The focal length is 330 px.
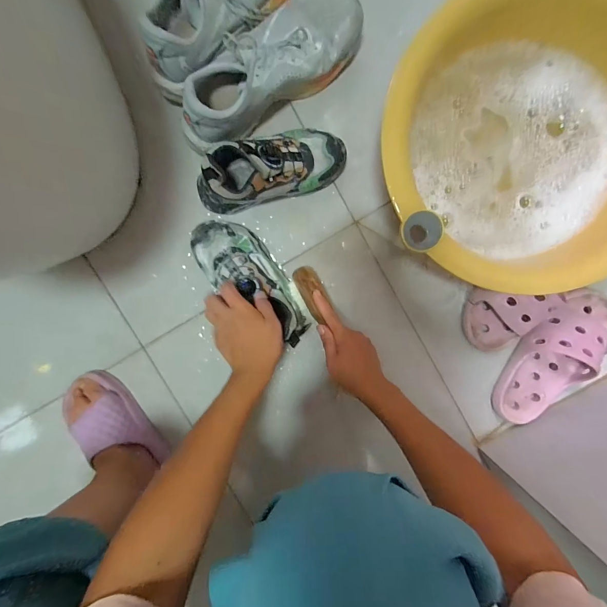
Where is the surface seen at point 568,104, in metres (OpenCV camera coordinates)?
(0.349, -0.263, 0.462)

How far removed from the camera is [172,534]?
9.87 inches

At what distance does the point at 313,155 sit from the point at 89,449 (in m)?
0.532

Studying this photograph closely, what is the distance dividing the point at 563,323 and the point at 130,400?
2.259 feet

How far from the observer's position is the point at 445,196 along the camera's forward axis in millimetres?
473

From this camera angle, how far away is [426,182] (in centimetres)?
47.4

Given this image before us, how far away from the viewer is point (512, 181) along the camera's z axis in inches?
18.83

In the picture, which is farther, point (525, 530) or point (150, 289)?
point (150, 289)

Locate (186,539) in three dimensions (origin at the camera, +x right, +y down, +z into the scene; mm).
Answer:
(-93, 186, 256)

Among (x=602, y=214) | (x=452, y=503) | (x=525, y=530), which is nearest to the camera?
(x=525, y=530)

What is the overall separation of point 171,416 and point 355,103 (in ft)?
1.869

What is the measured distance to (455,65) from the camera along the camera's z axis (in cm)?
46.4

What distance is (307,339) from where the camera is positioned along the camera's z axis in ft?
1.786

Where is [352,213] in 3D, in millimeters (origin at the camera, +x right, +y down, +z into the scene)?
(76, -140, 529)

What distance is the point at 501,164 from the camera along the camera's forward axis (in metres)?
0.480

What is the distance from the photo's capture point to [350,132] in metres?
0.509

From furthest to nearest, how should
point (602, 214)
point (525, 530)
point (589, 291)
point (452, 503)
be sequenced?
point (589, 291) → point (602, 214) → point (452, 503) → point (525, 530)

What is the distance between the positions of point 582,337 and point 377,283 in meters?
0.308

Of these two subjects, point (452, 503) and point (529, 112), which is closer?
point (452, 503)

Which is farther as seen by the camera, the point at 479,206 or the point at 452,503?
the point at 479,206

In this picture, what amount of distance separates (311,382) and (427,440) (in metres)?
0.213

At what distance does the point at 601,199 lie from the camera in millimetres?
463

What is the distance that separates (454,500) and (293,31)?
60.0 centimetres
